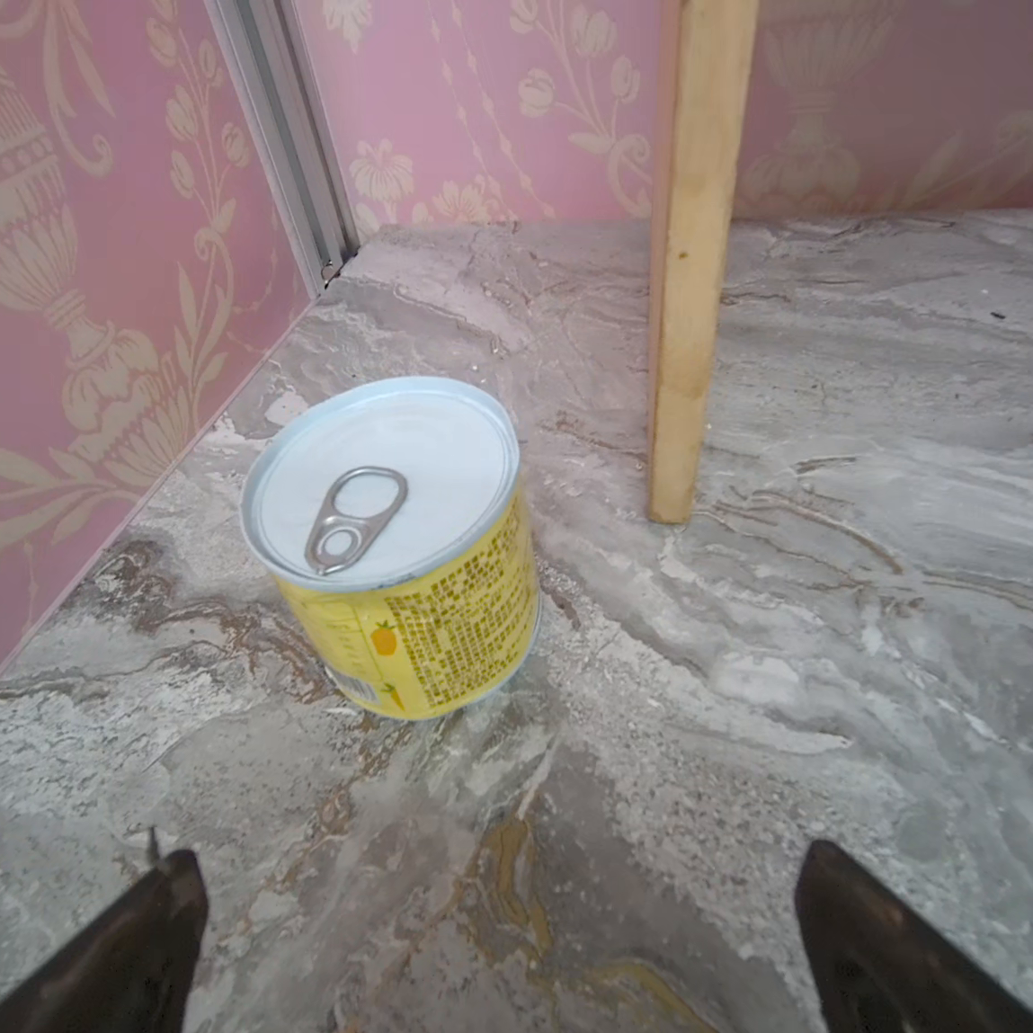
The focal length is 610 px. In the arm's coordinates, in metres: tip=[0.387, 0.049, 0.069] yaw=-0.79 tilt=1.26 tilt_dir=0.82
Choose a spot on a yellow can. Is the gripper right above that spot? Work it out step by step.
Yellow can: pixel (394, 550)
Where the gripper would land: (530, 965)
Error right in the picture: about -0.026 m
Error up in the picture: about 0.066 m
Picture right, in the arm's axes = (cos(yaw), sin(yaw)) = (cos(-0.79), sin(-0.79)) = (0.704, -0.710)
Picture up, in the arm's axes = (-sin(yaw), cos(yaw)) = (0.710, 0.704)
Move = error right * picture right + error up * picture up = -0.026 * (0.704, -0.710) + 0.066 * (0.710, 0.704) = (0.029, 0.065) m
Goal = tip + move = (0.387, 0.049) + (0.029, 0.065) = (0.416, 0.114) m
Length of the move = sqrt(0.029^2 + 0.065^2) = 0.071 m
Lined up (within 0.02 m)? 0.071 >= 0.02, so no
